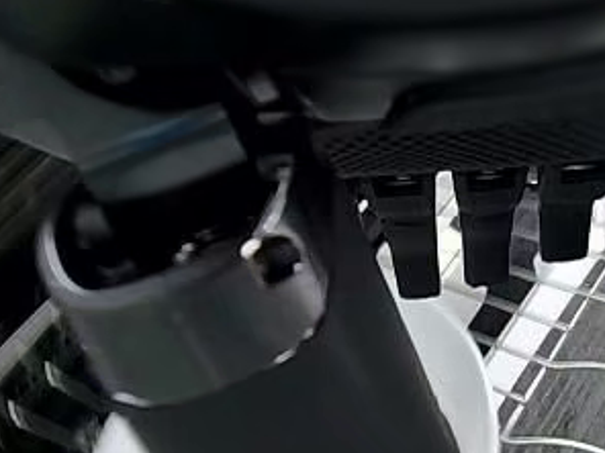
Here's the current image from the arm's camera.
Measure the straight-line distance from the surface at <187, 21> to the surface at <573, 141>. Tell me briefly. distance from the surface at <187, 21> to the surface at <573, 141> is roughly 4.2 centimetres
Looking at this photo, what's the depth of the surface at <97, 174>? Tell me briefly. The surface at <97, 174> lies at roughly 6.4 centimetres from the camera.
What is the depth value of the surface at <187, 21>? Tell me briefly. Measured from the camera, the surface at <187, 21> is 5.3 centimetres away.
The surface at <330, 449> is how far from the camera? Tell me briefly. The distance from the camera to the surface at <330, 449> is 6.6 centimetres.
